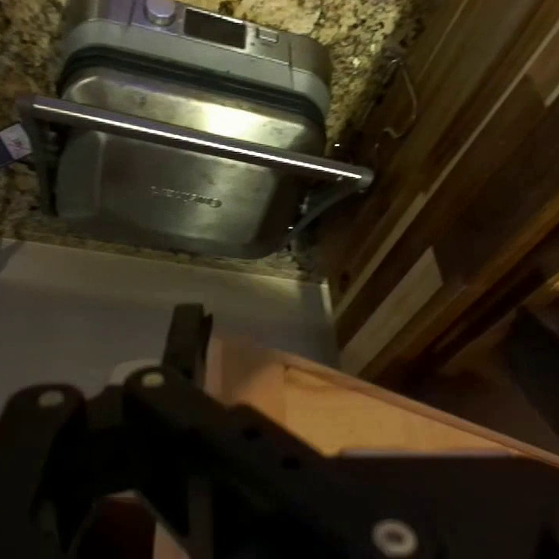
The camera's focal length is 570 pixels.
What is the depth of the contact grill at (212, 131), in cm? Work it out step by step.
Physical size: about 30.1 cm
Endpoints: (21, 104), (326, 147)
Apparent size = sqrt((326 - 21)^2 + (147 - 104)^2) = 308 px
Depth = focal length * physical size / apparent size = 570 * 30.1 / 308 = 55.7 cm
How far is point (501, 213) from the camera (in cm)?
44.5
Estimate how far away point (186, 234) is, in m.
0.661
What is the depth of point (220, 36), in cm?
59.5
